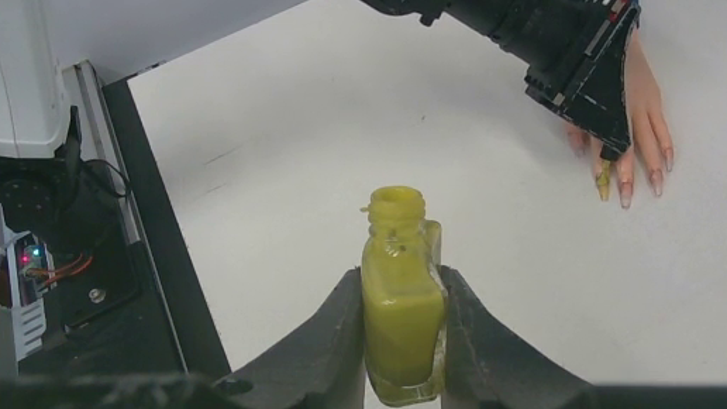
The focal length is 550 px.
Side to side, the width of the yellow polish bottle is about 17 millimetres.
The length of the yellow polish bottle is about 48 millimetres.
